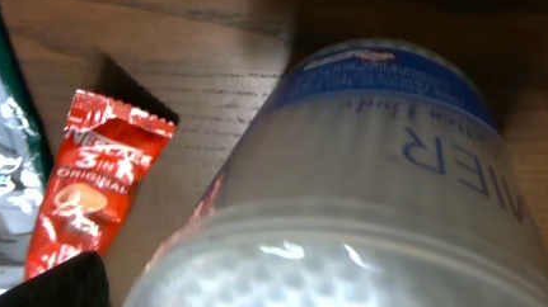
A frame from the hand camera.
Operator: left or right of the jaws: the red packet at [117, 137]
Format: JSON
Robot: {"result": "left"}
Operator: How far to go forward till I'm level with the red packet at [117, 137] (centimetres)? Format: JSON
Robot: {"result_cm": 6.0}
